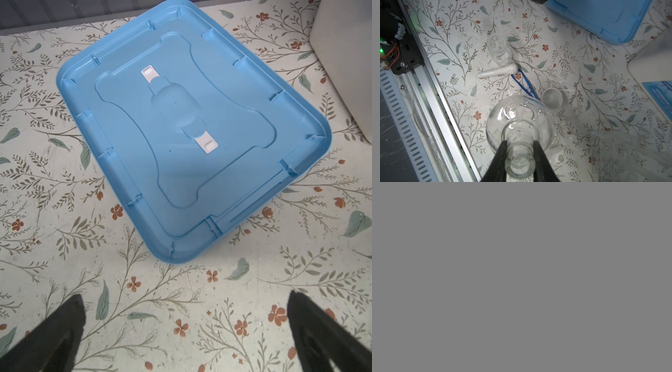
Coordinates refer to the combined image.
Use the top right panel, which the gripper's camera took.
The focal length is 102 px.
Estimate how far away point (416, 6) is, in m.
0.259
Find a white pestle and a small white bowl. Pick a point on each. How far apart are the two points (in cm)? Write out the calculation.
White pestle: at (498, 72), depth ≈ 23.9 cm
Small white bowl: at (552, 98), depth ≈ 22.6 cm
Gap across the image ≈ 13.4 cm
Depth gap = 23.9 - 22.6 = 1.3 cm
Distance = sqrt(gap across the image^2 + depth gap^2) = sqrt(13.4^2 + 1.3^2) = 13.5 cm
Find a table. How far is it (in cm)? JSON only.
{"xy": [601, 110], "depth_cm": 25.0}
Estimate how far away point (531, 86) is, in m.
0.252
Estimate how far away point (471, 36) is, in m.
0.257
